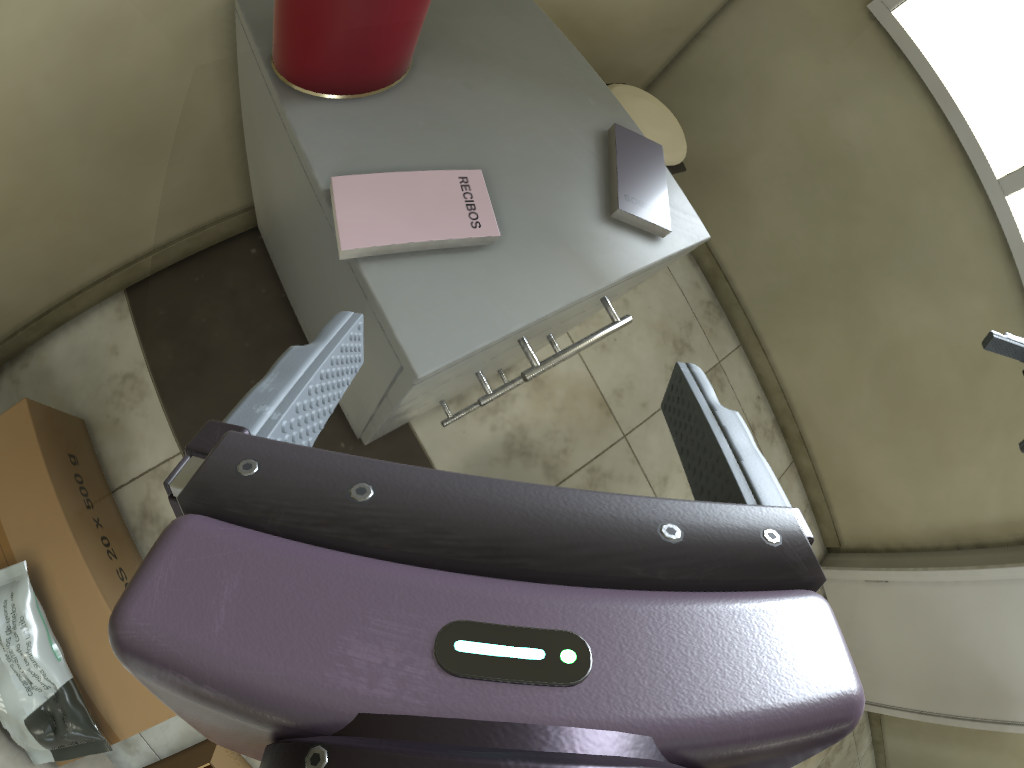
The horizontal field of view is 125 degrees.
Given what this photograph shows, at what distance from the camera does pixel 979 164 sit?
0.55 m

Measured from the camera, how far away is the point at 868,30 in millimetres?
623

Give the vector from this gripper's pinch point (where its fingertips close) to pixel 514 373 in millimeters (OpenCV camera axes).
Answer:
(4, -16, 902)

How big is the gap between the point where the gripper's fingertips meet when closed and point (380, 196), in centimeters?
27.5

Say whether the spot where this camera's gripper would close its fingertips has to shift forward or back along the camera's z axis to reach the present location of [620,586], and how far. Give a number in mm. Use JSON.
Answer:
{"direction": "back", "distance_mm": 101}

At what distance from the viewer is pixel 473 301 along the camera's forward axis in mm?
394

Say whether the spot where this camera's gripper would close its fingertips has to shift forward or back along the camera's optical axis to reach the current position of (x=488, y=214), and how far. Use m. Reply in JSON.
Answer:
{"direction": "forward", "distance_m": 0.236}

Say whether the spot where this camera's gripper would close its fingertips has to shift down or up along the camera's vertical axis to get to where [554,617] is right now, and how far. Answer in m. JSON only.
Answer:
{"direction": "down", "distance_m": 0.038}

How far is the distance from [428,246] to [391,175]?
0.244ft

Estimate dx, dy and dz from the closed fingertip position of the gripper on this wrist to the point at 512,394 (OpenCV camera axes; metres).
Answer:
(-0.001, 0.032, 0.888)

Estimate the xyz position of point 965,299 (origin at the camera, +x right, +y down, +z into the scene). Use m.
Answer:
(1.084, -0.202, 0.734)

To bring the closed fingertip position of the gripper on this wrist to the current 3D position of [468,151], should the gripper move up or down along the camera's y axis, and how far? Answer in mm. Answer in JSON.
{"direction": "up", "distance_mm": 225}

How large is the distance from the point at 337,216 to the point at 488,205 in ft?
0.44

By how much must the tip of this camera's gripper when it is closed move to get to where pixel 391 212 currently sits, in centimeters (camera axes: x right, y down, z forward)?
(-10.3, -13.5, 20.1)

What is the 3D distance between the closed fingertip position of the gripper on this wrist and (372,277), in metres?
0.24

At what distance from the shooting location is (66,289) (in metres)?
0.62

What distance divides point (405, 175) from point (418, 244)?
0.07 metres

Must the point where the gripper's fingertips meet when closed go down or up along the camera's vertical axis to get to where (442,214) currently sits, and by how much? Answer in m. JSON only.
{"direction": "up", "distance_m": 0.138}

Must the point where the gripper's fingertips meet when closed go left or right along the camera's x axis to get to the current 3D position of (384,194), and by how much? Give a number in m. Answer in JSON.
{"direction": "left", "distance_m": 0.110}

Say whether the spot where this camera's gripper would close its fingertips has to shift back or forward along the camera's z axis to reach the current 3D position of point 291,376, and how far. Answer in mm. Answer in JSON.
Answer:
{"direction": "back", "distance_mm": 48}
